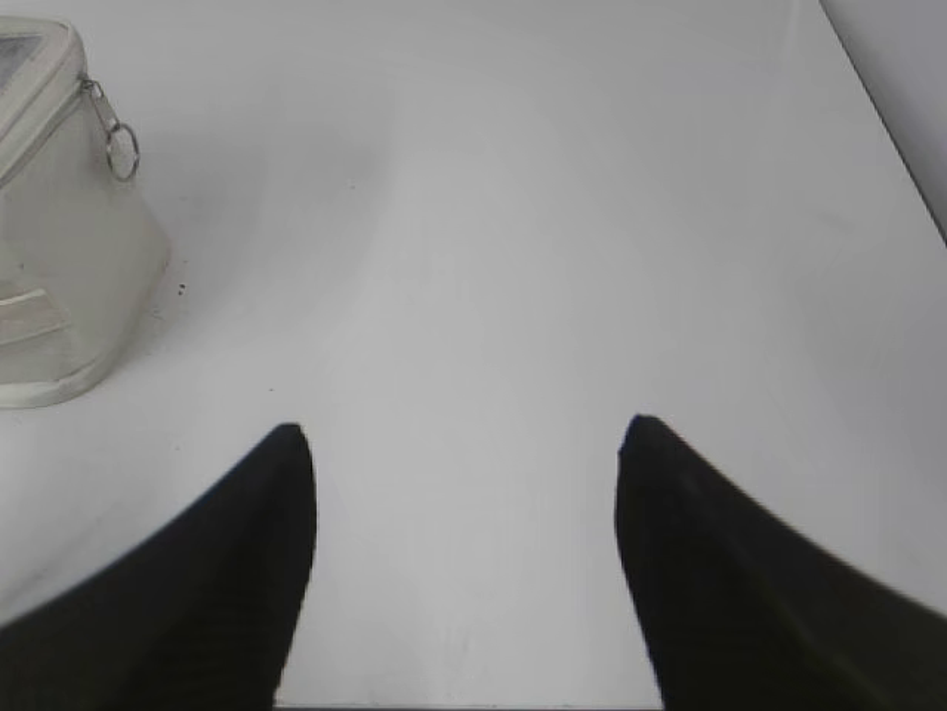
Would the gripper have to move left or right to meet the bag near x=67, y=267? left
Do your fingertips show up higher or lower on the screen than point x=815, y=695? higher
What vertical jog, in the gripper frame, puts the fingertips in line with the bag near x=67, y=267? 3.5 centimetres down
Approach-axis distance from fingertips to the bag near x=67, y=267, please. 20.9 centimetres
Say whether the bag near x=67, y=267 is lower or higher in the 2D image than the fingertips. higher
